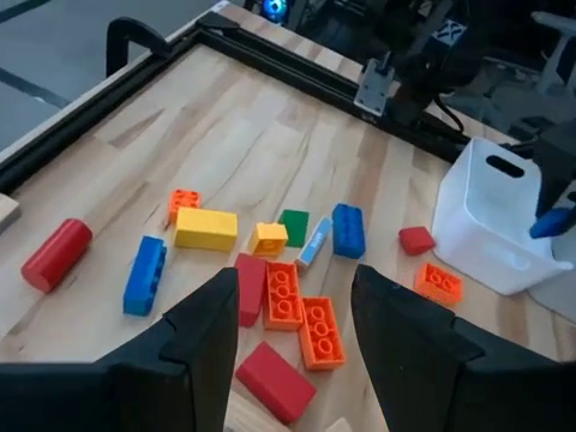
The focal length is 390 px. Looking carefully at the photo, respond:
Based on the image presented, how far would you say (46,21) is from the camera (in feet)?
6.615

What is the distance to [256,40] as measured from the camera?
684 millimetres

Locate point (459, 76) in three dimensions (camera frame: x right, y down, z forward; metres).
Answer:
(0.247, -0.203, 0.584)

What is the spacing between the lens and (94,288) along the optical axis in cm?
33.6

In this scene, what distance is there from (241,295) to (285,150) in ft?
0.855

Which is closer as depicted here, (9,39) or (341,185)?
(341,185)

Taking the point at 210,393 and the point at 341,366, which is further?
the point at 341,366

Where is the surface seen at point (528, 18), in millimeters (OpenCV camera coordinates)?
(1256, -1035, 2130)

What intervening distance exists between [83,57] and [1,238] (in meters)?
1.964

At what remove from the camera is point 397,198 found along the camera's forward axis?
56.6 centimetres

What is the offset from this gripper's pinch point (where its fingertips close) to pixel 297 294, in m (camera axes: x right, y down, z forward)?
(0.007, 0.056, 0.269)

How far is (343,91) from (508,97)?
2.472 m

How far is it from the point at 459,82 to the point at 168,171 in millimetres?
442

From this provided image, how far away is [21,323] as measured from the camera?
29.8cm

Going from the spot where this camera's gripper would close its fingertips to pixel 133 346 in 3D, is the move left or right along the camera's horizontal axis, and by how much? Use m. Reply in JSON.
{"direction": "left", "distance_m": 0.027}

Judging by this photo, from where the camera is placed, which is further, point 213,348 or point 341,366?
point 341,366

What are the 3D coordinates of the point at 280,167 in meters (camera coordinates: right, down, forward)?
(-0.011, -0.065, 0.524)

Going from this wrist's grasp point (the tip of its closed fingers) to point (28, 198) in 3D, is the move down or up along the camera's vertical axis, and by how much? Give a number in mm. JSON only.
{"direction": "up", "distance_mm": 38}

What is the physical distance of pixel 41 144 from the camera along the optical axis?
0.396 meters

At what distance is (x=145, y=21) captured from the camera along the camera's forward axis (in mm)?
2343

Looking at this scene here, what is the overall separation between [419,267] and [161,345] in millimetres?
470

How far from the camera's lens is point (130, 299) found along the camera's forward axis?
0.312 metres

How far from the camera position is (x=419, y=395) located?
0.071 m

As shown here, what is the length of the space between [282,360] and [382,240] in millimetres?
233

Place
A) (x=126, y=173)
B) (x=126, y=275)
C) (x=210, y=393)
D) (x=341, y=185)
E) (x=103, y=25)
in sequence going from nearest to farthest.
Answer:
1. (x=210, y=393)
2. (x=126, y=275)
3. (x=126, y=173)
4. (x=341, y=185)
5. (x=103, y=25)

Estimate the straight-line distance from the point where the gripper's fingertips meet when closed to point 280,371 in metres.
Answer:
0.236

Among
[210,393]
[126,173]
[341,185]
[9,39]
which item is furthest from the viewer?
[9,39]
